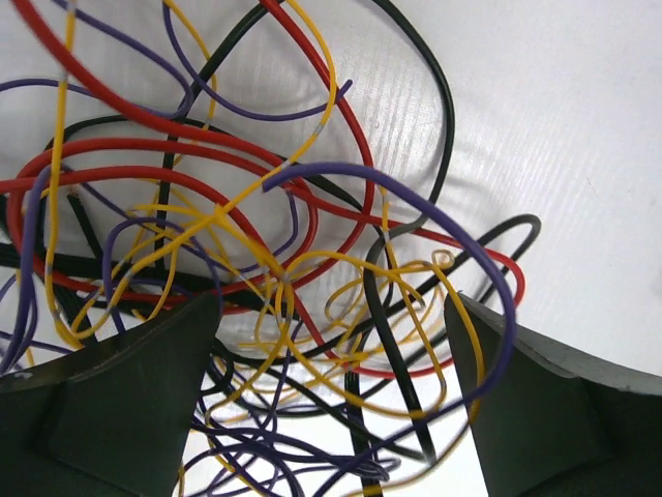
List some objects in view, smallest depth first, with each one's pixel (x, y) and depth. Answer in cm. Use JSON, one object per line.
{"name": "purple wire", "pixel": [19, 83], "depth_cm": 12.3}
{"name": "purple wire", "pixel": [173, 38], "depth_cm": 12.4}
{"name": "purple wire", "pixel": [187, 101], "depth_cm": 13.0}
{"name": "purple wire", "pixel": [99, 197], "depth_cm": 13.9}
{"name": "purple wire", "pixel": [107, 260], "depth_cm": 14.0}
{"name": "black cable", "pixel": [86, 226], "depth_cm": 14.1}
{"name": "black cable", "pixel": [352, 380], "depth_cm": 18.6}

